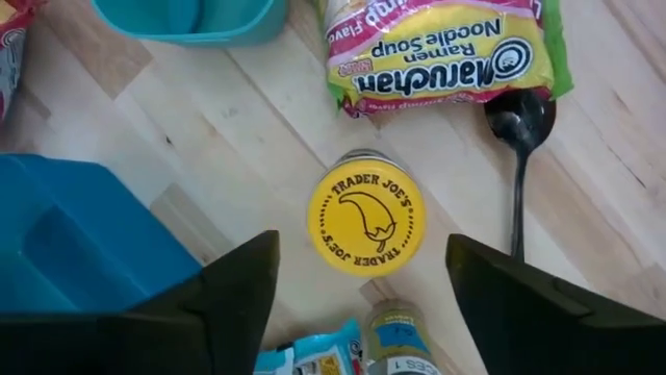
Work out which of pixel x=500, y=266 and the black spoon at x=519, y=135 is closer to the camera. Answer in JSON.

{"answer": "pixel x=500, y=266"}

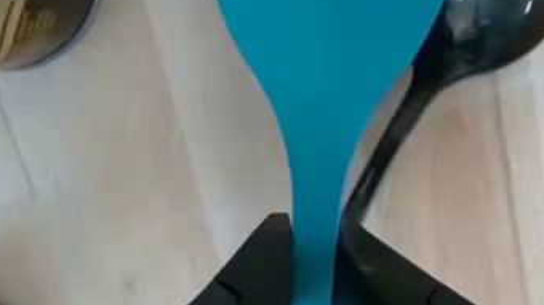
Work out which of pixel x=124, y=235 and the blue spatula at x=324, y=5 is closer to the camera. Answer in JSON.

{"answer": "blue spatula at x=324, y=5"}

